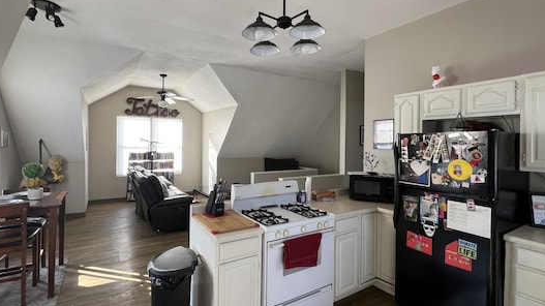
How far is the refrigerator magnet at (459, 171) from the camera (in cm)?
207.6
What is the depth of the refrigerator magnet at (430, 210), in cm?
225.6
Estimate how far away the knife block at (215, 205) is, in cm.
234.8
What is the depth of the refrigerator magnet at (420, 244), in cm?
233.8
